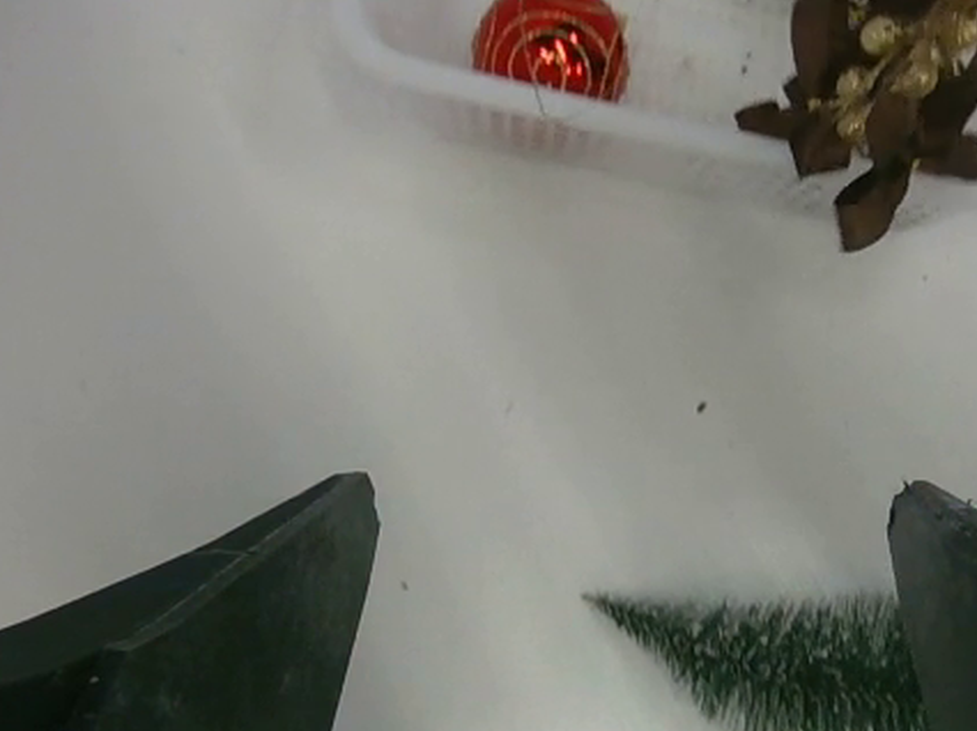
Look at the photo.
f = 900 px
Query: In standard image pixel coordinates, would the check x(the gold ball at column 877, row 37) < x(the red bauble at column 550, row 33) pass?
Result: no
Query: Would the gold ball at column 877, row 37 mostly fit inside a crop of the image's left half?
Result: no
